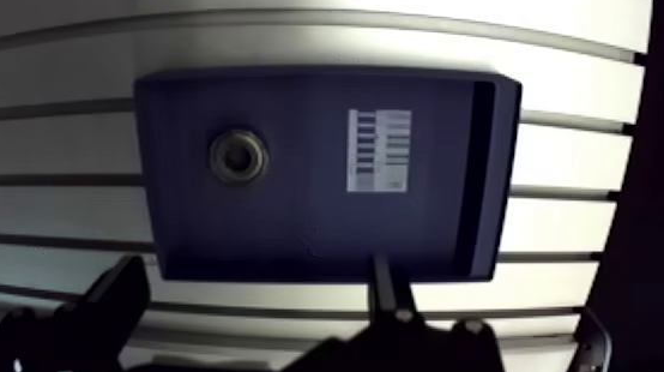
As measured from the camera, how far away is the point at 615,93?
258mm

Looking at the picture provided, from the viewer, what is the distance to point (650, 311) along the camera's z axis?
4.973 ft

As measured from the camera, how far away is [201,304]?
12.38 inches

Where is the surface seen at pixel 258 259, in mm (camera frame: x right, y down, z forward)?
(-47, 47, 291)

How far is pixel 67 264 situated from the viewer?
0.30 meters

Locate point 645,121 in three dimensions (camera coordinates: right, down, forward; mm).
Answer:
(1014, -225, 1230)

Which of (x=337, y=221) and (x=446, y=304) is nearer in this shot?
(x=337, y=221)

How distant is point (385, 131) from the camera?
0.26m

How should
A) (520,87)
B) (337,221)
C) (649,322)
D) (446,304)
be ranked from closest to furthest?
(520,87)
(337,221)
(446,304)
(649,322)

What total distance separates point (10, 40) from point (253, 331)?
276 millimetres

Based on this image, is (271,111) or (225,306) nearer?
(271,111)

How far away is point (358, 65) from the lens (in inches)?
9.85

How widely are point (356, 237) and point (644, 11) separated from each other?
0.812ft

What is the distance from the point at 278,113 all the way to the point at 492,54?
129 mm

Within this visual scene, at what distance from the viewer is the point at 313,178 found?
0.897 ft

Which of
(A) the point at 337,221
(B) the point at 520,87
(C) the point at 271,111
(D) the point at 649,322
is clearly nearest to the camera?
(B) the point at 520,87

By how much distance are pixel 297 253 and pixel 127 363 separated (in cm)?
17.7

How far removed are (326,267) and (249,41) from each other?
0.15 metres

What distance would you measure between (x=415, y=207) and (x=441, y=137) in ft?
0.15

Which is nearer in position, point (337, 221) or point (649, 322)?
point (337, 221)

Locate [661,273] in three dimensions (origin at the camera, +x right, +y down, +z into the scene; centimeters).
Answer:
(130.0, 32.3, 144.9)

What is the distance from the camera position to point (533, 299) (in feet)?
1.04

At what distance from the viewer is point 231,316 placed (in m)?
0.32
